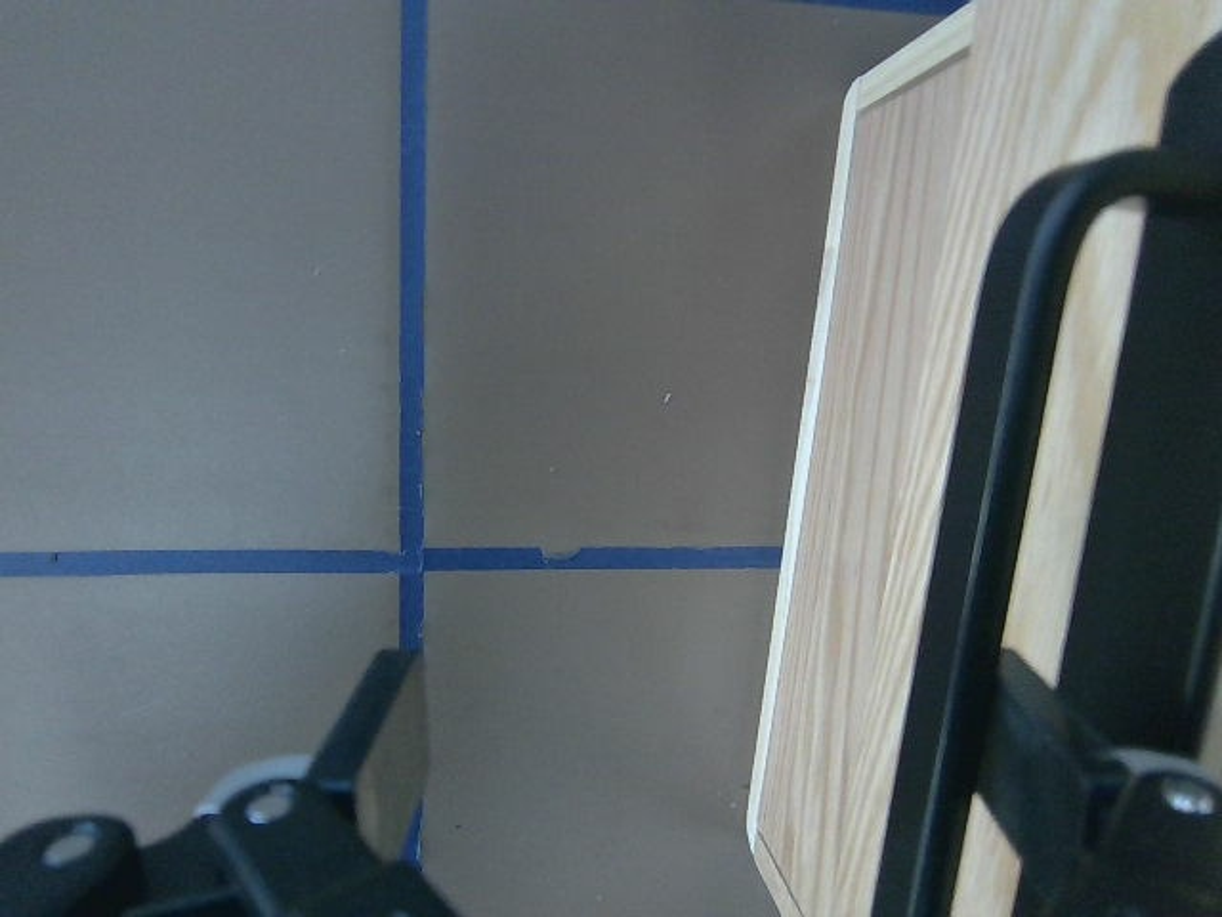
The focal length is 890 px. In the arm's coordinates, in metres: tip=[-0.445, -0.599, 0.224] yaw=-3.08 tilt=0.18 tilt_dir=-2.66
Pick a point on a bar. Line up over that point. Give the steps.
Bar: pixel (974, 574)
Where the gripper would land: (577, 479)
Offset right in the image ~ 0.035 m
Offset up in the image ~ 0.025 m, ignoring height (the point only appears below the landing spot because of the viewpoint)
Image right, in the arm's axes = (cos(yaw), sin(yaw)) = (cos(-3.08), sin(-3.08)) = (-0.998, -0.062)
Image up, in the arm's axes = (-sin(yaw), cos(yaw)) = (0.062, -0.998)
Move = offset right * image right + offset up * image up = 0.035 * (-0.998, -0.062) + 0.025 * (0.062, -0.998) = (-0.033, -0.027) m
Goal = tip + move = (-0.445, -0.599) + (-0.033, -0.027) = (-0.478, -0.626) m
Length of the move = sqrt((-0.033)**2 + (-0.027)**2) = 0.043 m
Lined up before moving (within 0.02 m)? 0.043 >= 0.02, so no
